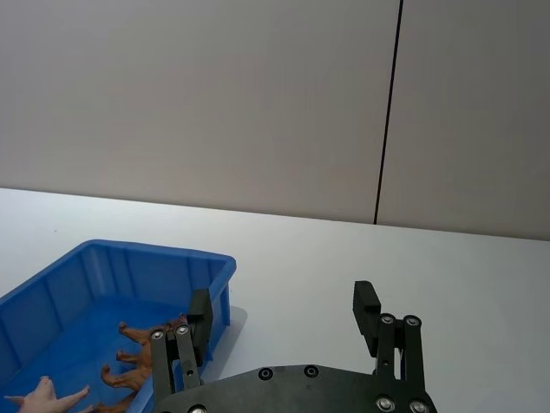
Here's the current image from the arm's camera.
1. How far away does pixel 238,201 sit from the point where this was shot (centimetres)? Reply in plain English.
Pixel 238,201 lies at roughly 61.6 centimetres from the camera.
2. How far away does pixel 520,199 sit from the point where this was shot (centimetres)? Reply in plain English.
Pixel 520,199 lies at roughly 49.3 centimetres from the camera.
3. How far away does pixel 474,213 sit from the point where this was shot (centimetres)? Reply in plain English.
Pixel 474,213 lies at roughly 52.1 centimetres from the camera.
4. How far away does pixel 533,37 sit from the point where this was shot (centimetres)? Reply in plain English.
Pixel 533,37 lies at roughly 41.5 centimetres from the camera.
